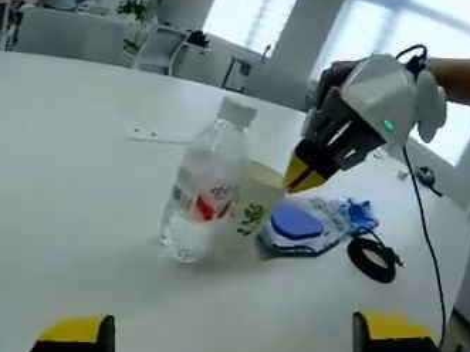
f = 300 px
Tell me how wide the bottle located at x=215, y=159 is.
approx. 60 mm

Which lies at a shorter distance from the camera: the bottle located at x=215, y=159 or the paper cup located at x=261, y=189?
the bottle

